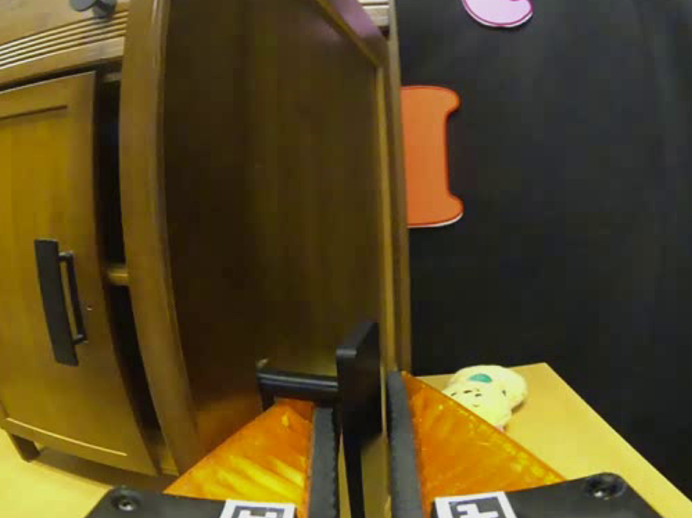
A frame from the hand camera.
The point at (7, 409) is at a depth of four hundred sixty-seven millimetres.
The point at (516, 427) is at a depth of six hundred sixty millimetres.
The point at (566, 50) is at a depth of seven hundred ninety-three millimetres.
